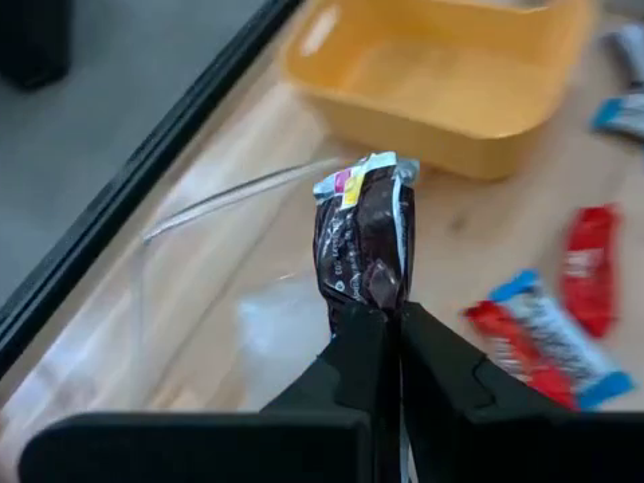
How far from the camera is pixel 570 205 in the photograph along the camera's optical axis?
0.302 meters

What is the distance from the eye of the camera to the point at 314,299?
33.6 centimetres

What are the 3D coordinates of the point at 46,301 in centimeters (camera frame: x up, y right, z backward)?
(-5.4, -24.7, -40.3)

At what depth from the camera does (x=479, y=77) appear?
14.36 inches

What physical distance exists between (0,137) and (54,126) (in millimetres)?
287

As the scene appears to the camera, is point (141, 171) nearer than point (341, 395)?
No

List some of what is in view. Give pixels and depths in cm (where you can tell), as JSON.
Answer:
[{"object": "dark-wrapped candy bar", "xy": [365, 235], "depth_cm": 10.9}, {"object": "clear basket", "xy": [218, 274]}]

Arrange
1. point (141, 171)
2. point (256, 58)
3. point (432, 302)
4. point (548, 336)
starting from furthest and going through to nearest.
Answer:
1. point (256, 58)
2. point (141, 171)
3. point (432, 302)
4. point (548, 336)

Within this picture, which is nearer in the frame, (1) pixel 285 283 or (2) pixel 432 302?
(2) pixel 432 302

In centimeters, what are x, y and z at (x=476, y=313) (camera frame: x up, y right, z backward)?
(-4.7, 10.1, -27.8)

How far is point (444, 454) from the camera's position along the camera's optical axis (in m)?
0.065

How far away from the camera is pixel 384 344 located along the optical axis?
8.1 centimetres

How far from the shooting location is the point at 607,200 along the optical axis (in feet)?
0.971

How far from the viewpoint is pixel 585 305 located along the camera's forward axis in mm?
262

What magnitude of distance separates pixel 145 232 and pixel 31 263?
152.5 cm

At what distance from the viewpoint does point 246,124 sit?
0.430 meters

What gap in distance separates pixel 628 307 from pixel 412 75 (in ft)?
0.837

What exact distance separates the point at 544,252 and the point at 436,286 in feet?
0.257
